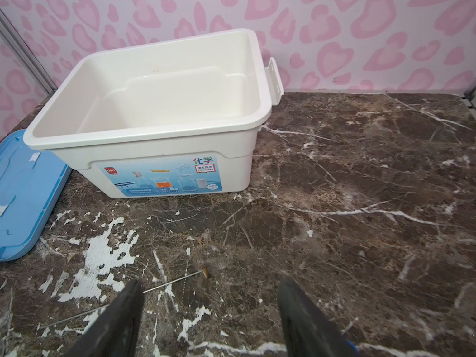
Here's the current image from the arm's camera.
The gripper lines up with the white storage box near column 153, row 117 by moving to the left.
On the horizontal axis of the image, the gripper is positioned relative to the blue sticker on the right.
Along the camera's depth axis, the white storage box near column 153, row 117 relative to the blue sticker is farther.
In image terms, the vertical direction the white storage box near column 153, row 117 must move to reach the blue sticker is down.
